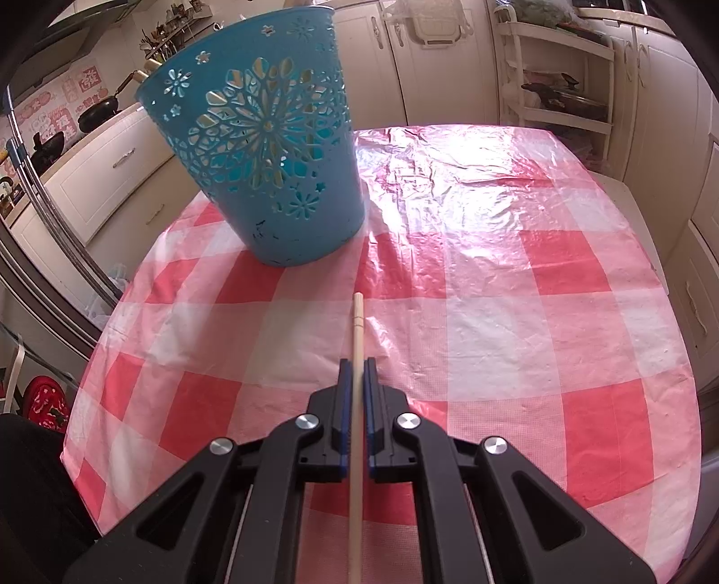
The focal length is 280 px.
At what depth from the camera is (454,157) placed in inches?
9.19

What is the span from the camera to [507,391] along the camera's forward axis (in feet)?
0.341

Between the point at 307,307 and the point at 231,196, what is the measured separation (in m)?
0.080

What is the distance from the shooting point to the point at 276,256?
183mm

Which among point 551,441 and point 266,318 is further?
point 266,318

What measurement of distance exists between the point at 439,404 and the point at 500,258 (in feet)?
0.313

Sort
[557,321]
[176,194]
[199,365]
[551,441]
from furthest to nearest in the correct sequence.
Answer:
[176,194] → [199,365] → [557,321] → [551,441]

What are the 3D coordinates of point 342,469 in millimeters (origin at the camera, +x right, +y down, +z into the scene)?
(-5, 46, 65)

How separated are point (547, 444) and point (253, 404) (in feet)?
0.464

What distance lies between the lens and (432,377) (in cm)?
11.8

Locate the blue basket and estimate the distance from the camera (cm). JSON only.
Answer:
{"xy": [265, 148], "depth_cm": 11.9}

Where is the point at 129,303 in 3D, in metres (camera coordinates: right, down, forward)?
(-0.247, 0.004, 0.222)

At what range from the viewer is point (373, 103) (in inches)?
33.72

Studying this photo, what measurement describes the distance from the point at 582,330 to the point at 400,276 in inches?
4.28

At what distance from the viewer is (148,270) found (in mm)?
246

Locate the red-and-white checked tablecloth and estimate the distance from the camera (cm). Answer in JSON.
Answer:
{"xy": [494, 315], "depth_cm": 12.9}

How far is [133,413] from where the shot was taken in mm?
139

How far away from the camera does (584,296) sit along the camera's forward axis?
0.117m

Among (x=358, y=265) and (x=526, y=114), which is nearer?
(x=358, y=265)
